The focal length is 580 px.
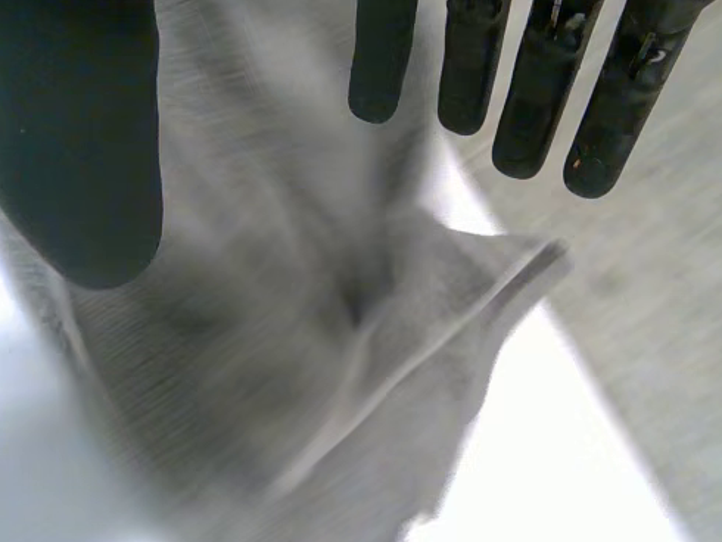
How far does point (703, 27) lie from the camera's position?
0.537 m

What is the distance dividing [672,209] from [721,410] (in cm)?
20.1

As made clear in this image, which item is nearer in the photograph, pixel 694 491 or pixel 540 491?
pixel 540 491

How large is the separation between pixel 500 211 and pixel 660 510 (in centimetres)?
34.8

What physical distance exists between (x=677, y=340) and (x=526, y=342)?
0.546ft

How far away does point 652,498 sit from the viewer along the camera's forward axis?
56.4 cm

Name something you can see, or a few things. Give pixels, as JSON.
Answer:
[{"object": "towel", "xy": [313, 349]}]

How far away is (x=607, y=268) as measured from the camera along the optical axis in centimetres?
60.3

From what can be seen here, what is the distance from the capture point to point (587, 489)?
1.522ft

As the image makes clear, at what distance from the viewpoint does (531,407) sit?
18.45 inches

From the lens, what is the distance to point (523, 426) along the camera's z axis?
17.39 inches

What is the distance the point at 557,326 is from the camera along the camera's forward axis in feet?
2.057

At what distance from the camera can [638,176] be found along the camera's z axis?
1.903 feet

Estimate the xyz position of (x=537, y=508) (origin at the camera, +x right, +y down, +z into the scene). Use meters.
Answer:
(0.120, 0.162, 0.393)

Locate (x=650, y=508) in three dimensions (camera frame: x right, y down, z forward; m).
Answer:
(0.276, 0.227, 0.545)

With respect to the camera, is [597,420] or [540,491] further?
[597,420]

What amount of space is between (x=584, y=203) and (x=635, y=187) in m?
0.054
